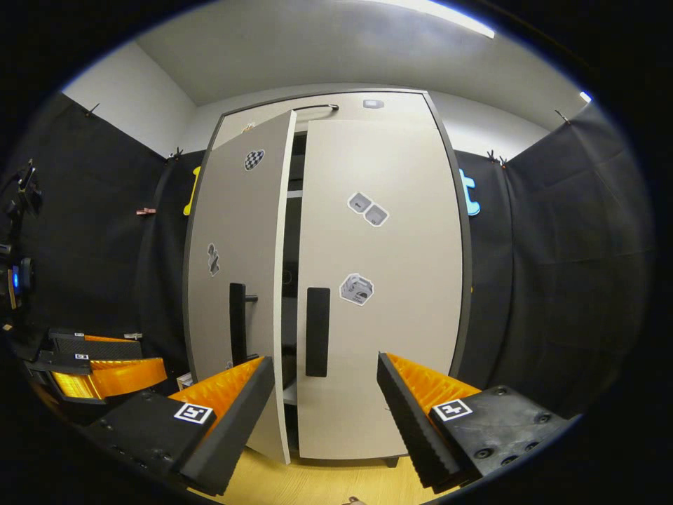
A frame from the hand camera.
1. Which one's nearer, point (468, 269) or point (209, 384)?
point (209, 384)
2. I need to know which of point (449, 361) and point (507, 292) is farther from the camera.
point (507, 292)
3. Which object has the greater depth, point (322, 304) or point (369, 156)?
point (369, 156)
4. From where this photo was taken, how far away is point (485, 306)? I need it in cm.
90.3 cm
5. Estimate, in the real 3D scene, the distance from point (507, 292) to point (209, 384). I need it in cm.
124.9 cm
